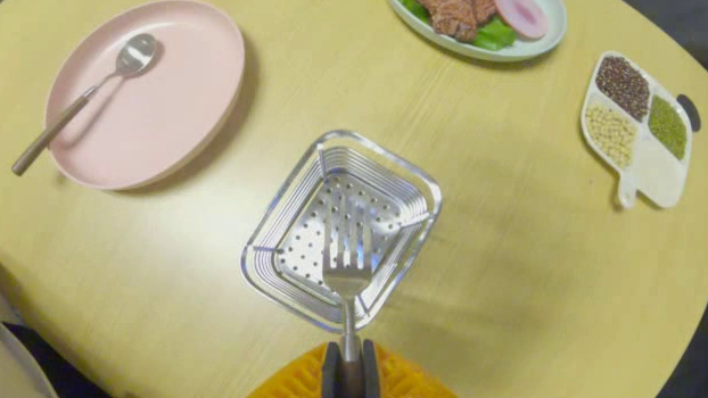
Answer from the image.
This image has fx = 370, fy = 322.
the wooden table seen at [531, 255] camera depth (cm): 29.0
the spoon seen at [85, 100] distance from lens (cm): 27.4
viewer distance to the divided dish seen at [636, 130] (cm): 29.1
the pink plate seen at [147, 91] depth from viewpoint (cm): 30.3
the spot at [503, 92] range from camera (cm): 31.6
